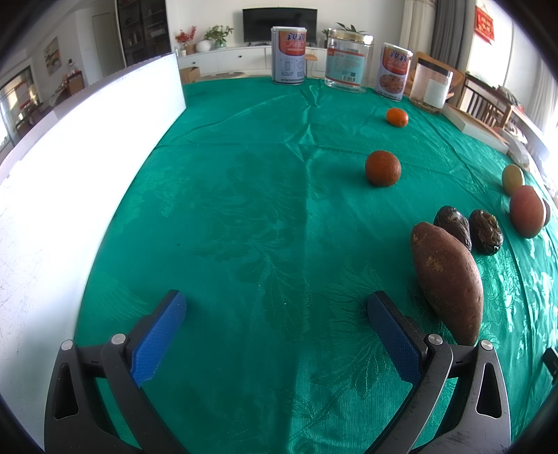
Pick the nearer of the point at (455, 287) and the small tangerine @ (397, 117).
The point at (455, 287)

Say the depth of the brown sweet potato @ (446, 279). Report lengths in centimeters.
8.5 cm

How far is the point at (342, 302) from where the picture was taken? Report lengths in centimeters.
11.0 cm

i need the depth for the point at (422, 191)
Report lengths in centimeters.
16.7 cm

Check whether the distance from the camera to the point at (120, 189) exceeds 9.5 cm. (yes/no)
Yes

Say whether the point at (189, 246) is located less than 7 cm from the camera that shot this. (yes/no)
No

